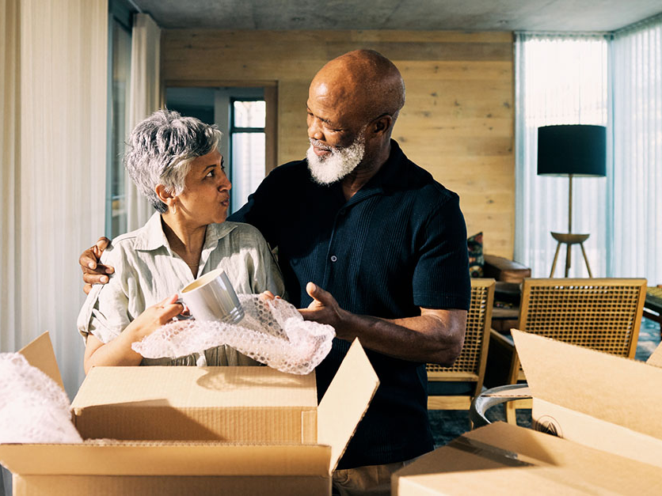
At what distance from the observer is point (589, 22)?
619cm

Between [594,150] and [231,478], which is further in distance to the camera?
[594,150]

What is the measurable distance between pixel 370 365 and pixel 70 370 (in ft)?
11.2

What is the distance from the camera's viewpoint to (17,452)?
0.56m

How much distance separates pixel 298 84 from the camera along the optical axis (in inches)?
251

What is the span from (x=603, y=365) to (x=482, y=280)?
222cm

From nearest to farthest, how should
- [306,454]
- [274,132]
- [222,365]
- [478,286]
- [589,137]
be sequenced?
[306,454], [222,365], [478,286], [589,137], [274,132]

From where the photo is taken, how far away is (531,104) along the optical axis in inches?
260

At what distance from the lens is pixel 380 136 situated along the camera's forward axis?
1.39 m

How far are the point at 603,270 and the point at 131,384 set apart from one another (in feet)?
21.6

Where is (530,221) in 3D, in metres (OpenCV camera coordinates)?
(1.99, -0.27, 6.67)

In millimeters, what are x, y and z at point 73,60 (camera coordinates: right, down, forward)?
(-1440, -1049, 3573)

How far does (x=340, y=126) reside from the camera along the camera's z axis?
1.34 meters

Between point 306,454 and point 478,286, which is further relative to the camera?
point 478,286

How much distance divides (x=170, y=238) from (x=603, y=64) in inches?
250

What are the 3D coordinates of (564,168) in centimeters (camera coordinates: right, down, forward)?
(189, -65, 543)

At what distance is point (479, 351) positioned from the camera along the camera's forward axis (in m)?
3.11

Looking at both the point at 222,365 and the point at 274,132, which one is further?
the point at 274,132

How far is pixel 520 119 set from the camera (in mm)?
6575

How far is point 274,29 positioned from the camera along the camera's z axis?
6299mm

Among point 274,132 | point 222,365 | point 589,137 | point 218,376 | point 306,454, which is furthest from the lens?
point 274,132

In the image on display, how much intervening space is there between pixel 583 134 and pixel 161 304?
500 centimetres

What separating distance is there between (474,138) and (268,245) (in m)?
5.54
